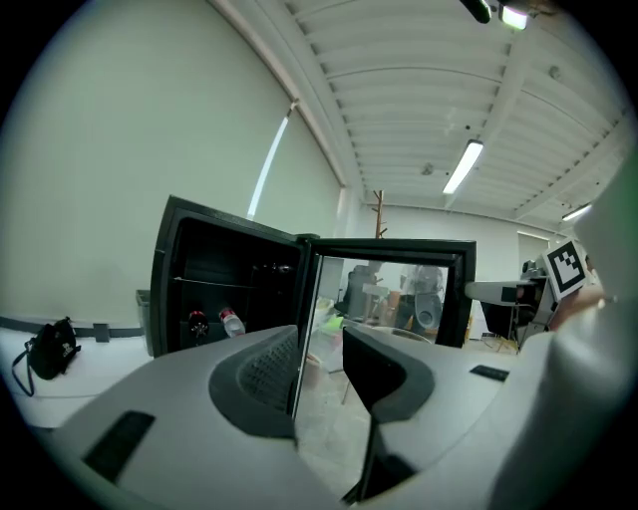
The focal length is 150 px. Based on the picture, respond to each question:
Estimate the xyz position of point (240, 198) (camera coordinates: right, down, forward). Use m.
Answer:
(-0.567, -0.378, 0.949)

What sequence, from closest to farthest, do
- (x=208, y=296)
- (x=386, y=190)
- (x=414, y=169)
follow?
(x=208, y=296)
(x=414, y=169)
(x=386, y=190)

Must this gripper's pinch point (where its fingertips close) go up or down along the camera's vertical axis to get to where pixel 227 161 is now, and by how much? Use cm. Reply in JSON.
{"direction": "up", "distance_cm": 63.9}

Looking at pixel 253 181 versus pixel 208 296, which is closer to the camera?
pixel 208 296

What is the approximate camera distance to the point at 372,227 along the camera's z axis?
11.484ft

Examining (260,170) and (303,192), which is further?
(303,192)

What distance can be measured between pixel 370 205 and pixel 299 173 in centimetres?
255.8

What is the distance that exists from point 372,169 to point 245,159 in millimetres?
2396

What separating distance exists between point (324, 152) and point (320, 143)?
6.88 inches

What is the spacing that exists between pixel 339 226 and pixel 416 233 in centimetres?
190.9

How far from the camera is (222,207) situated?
33.10 inches

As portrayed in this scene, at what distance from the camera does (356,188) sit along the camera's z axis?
2.93 meters

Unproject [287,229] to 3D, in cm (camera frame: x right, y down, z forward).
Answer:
(-34.5, -23.3, 148.7)

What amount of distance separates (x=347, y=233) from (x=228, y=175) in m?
2.18

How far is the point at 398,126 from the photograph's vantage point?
1.48m

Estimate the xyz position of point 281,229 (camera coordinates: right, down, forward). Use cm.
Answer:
(-38.4, -22.1, 140.4)

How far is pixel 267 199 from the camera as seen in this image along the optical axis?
3.873 feet

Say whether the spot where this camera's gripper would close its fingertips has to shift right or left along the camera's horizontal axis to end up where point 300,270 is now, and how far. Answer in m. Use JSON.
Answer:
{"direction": "left", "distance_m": 0.067}

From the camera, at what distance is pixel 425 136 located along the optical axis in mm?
1488

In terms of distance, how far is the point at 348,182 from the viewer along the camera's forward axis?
263.3 centimetres

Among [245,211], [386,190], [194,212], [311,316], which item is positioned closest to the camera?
[194,212]

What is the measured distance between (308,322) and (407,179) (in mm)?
3177

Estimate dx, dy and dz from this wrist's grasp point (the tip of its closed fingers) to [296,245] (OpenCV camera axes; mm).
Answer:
(-76, -72, 289)

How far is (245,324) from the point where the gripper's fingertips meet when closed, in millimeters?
665

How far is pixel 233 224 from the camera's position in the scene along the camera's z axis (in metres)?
0.27

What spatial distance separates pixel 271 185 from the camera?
46.75 inches

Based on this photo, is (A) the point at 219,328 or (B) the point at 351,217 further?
(B) the point at 351,217
